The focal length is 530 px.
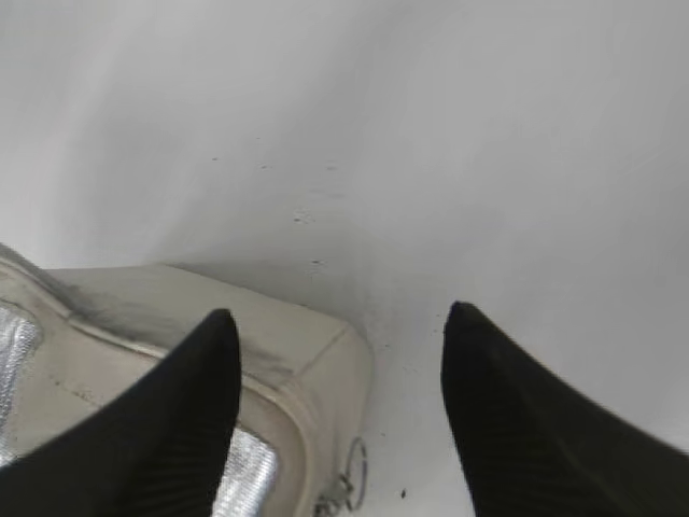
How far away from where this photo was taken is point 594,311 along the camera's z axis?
27.9cm

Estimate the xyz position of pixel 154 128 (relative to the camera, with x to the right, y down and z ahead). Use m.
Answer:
(-0.122, -0.070, 0.336)

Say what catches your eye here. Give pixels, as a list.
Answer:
- ring [354, 475]

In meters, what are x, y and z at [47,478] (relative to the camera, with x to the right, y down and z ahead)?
(-0.035, 0.028, 0.062)

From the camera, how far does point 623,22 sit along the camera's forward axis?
277mm

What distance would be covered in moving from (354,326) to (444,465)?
0.090 m

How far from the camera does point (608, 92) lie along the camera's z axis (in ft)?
0.912

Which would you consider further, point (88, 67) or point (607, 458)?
point (88, 67)

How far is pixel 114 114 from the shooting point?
13.48 inches

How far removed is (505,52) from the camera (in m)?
0.289

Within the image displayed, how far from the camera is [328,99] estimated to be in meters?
0.310

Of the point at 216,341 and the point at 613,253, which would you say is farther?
the point at 613,253

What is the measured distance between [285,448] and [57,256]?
0.847 feet

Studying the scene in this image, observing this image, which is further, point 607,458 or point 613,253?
point 613,253

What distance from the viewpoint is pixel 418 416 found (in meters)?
0.298

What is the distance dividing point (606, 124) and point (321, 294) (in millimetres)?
180

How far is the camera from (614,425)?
0.073 m

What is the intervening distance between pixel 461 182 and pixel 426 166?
21mm
